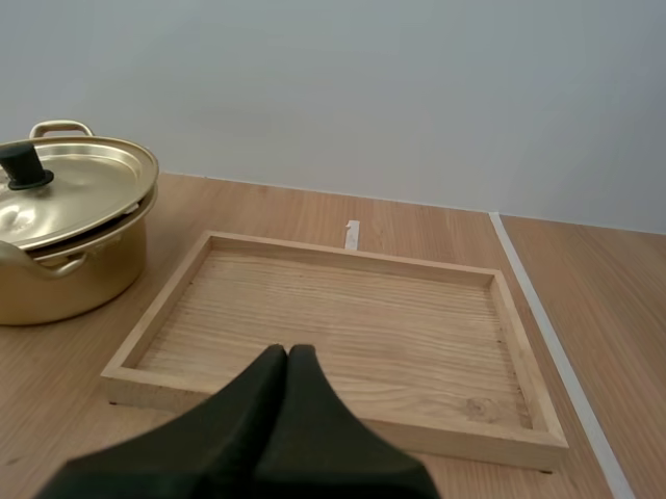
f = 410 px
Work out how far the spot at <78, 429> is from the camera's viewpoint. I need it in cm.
22.4
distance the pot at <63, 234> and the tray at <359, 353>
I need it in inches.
7.9
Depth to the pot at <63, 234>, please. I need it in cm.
24.3
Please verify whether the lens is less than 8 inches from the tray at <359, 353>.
nope
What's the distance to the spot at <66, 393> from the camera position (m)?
0.241
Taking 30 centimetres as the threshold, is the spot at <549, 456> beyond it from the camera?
nope
